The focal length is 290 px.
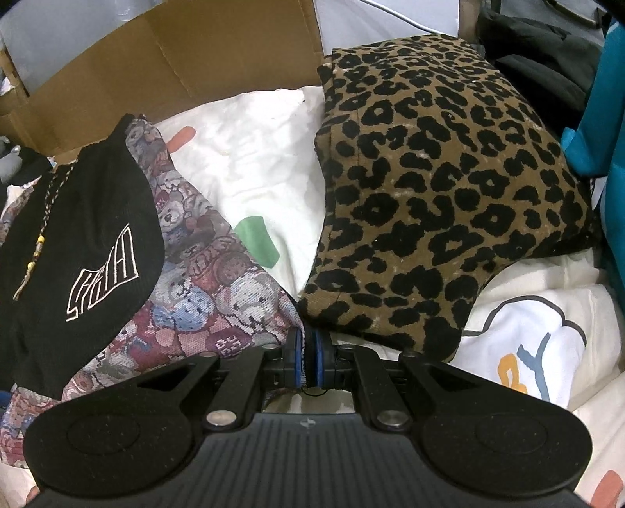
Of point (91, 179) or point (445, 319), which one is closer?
point (445, 319)

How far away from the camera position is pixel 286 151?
10.86 inches

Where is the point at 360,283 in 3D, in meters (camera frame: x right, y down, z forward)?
(0.030, 0.010, 0.173)

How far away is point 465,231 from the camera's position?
16.7cm

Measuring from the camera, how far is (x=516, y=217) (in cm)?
15.1

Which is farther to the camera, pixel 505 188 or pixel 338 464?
pixel 505 188

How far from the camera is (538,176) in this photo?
146 millimetres

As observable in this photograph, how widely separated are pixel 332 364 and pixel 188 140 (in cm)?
36.1

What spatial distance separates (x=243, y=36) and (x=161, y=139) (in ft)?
0.611

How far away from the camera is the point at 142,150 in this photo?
1.004 ft

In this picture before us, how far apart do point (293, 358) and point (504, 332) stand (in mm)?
135

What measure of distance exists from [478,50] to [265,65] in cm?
30.4

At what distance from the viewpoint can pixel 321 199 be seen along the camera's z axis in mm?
228

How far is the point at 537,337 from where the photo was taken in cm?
14.0

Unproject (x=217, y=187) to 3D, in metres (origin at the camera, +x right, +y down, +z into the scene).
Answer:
(-0.090, -0.078, 0.270)

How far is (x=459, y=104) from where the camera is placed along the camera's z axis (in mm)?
175

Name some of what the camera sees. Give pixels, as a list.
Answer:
- teddy-bear-patterned garment (219, 297)

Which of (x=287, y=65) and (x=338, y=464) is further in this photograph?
(x=287, y=65)
